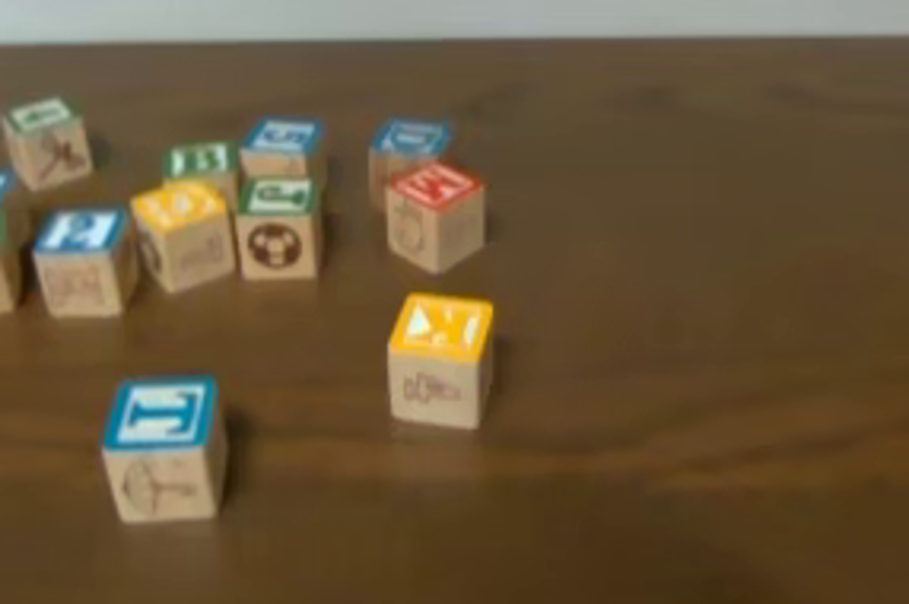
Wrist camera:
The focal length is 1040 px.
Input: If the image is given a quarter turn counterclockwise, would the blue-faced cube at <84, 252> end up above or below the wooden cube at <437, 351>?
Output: below
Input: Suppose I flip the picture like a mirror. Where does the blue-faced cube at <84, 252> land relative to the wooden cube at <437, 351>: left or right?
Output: right
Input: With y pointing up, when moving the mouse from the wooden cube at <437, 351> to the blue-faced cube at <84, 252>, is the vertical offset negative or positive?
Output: positive
